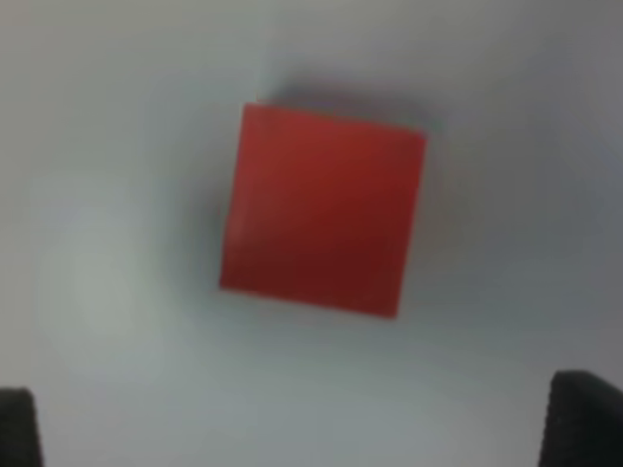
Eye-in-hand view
Judging by the image, how wide do you think the red cube at [323, 211] is, in centimetres? Answer in JSON.
Answer:
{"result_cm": 3.9}
